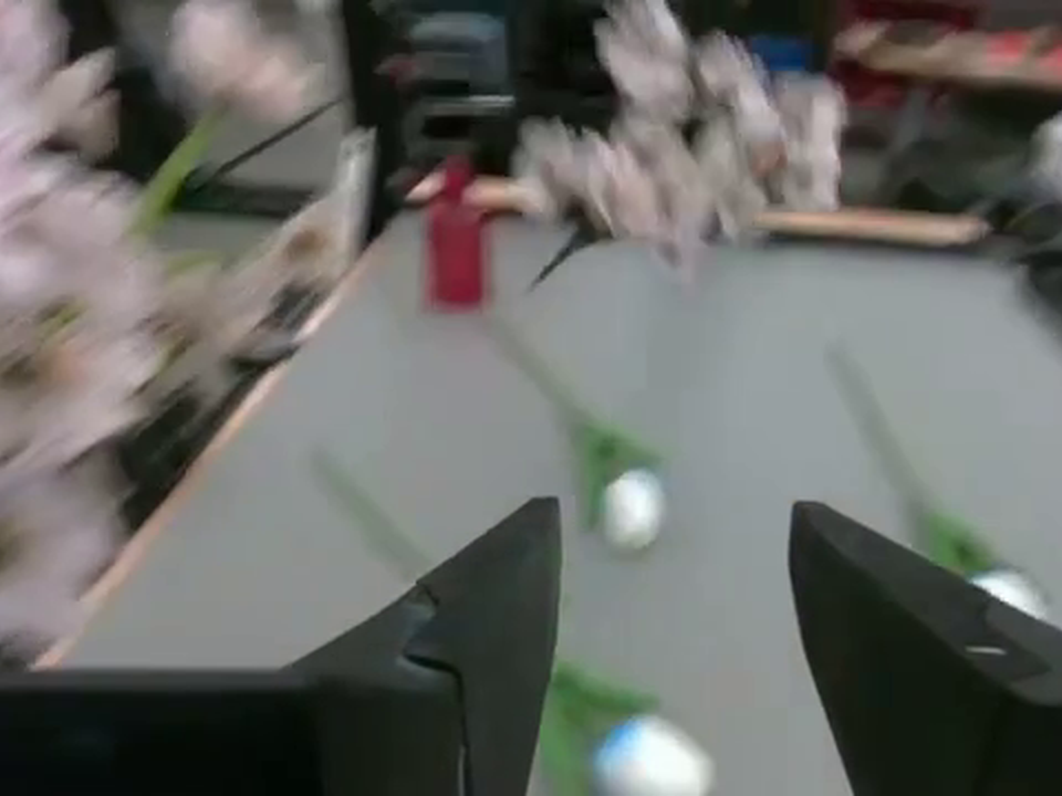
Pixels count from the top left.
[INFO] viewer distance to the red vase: 25.3 inches.
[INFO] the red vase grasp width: 1.9 inches.
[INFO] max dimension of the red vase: 5.1 inches.
